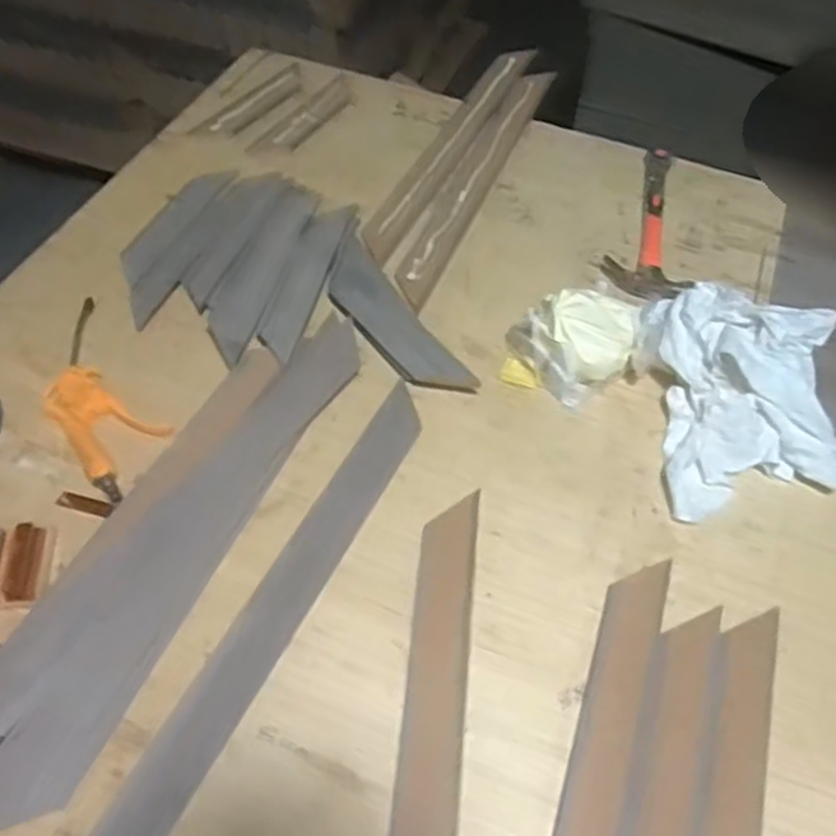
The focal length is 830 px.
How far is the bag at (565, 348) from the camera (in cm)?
81.5
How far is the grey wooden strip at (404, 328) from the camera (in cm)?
83.2
